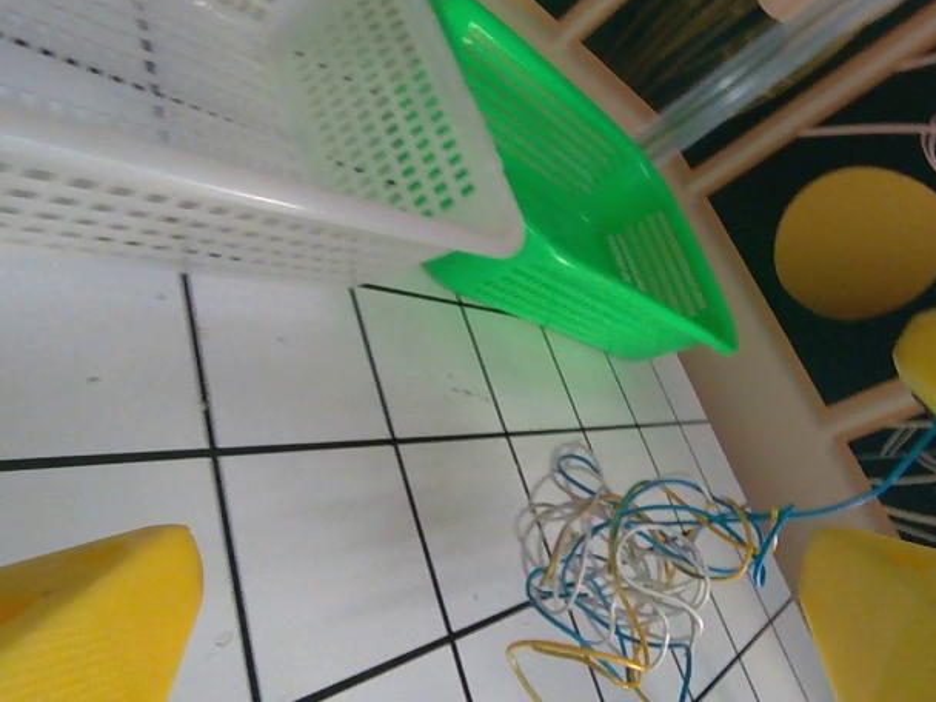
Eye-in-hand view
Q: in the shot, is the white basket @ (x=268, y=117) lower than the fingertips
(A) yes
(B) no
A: B
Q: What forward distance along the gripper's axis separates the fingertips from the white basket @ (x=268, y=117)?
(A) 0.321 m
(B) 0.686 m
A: A
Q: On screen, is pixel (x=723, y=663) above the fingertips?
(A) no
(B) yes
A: A
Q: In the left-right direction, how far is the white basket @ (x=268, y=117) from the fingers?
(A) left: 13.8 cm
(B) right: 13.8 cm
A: A
